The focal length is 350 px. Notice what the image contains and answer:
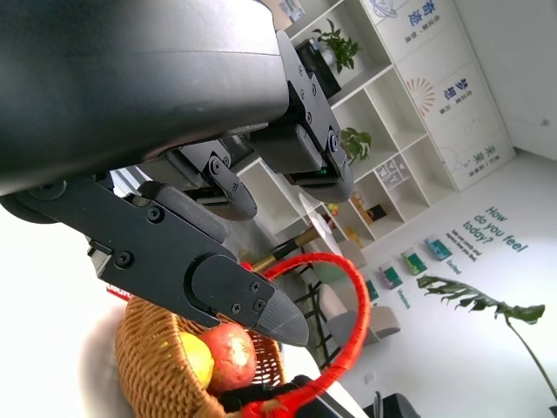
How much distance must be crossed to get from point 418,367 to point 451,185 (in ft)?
6.48

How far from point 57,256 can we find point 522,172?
393.2cm

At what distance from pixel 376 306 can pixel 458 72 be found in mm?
2249

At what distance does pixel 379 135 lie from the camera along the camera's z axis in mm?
3605

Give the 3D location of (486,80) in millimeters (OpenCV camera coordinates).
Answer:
(1897, -1201, 3187)

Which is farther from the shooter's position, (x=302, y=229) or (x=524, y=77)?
(x=302, y=229)

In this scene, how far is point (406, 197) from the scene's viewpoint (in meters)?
3.83

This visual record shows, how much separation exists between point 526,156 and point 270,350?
394.6cm

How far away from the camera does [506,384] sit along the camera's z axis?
2150mm

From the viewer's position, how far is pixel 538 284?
8.101 ft

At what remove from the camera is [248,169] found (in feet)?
11.90

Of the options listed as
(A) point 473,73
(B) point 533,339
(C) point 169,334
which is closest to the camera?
(C) point 169,334

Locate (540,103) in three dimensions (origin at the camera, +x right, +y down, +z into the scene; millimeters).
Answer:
(2085, -863, 2775)

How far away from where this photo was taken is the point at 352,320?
2700 millimetres

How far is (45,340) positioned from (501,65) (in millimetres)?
3560

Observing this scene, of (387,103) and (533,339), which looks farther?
(387,103)

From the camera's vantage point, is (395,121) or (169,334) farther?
(395,121)

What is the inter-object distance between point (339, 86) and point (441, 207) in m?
1.65

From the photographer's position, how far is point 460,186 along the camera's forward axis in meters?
3.63

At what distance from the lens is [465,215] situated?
3.35 m

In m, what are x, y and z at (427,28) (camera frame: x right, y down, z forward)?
(1.257, -1.577, 2.977)

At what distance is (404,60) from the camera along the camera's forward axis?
307.3 cm

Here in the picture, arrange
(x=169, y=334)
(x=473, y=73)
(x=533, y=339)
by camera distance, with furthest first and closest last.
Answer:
(x=473, y=73) > (x=533, y=339) > (x=169, y=334)
